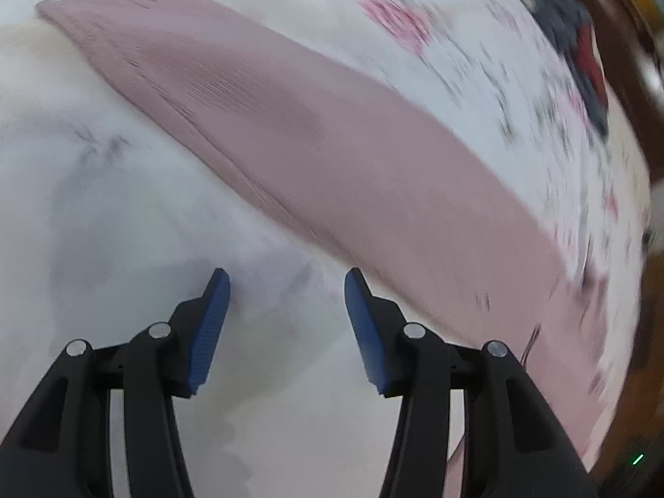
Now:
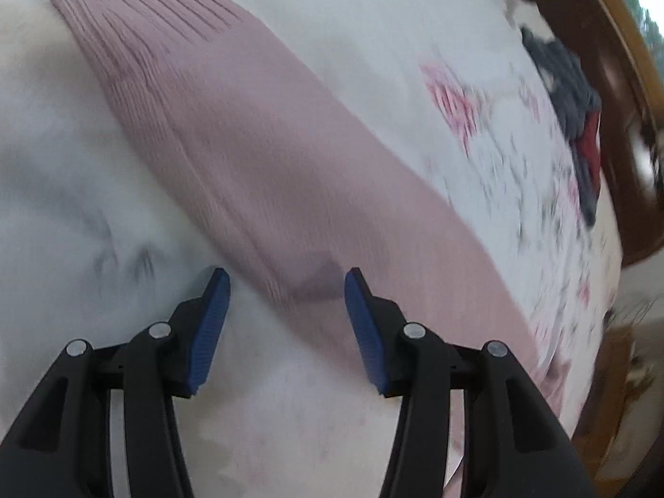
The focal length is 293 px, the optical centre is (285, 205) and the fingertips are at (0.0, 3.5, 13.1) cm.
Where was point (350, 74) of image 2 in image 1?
[271, 6]
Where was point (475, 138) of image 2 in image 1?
[431, 44]
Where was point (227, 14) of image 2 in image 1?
out of view
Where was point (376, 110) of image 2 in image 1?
[299, 27]
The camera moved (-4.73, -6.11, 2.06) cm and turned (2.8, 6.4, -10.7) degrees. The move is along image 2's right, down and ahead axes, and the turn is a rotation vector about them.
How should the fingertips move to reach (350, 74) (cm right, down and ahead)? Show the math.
In image 1: (271, 6)
Lens distortion: large, but it mostly cancels out here
Without the rotation = (271, 6) rotated by (-2.8, -6.4, 10.7) degrees = (274, 23)
Parallax in x = 274 - 350 = -76 px
Pixels from centre = 274 - 285 = -11 px
Depth = (focal length * move right - pixels from centre * move ahead) / parallax = (293 * (-4.73) - (-11) * 2.06) / (-76) = (-1385.89 - (-22.66)) / (-76) = -1363.23 / (-76) = 17.9 cm
Right of the camera: about 4.4 cm
Down from the camera: about -8.8 cm
From the fingertips = (right, down, depth) - fingertips = (4.4, -8.8, 17.9) - (0.0, 3.5, 13.1) = (4.4, -12.3, 4.8) cm
Between the fingers? no
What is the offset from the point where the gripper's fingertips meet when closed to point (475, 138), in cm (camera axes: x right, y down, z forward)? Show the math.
In image 1: (431, 44)
Lens distortion: large, but it mostly cancels out here
Without the rotation = (431, 44) rotated by (-2.8, -6.4, 10.7) degrees = (413, 94)
Parallax in x = 413 - 475 = -62 px
Pixels from centre = 413 - 285 = 128 px
Depth = (focal length * move right - pixels from centre * move ahead) / parallax = (293 * (-4.73) - 128 * 2.06) / (-62) = (-1385.89 - 263.68) / (-62) = -1649.57 / (-62) = 26.6 cm
Right of the camera: about 20.8 cm
Down from the camera: about -7.4 cm
From the fingertips = (right, down, depth) - fingertips = (20.8, -7.4, 26.6) - (0.0, 3.5, 13.1) = (20.8, -10.9, 13.5) cm
Between the fingers? no
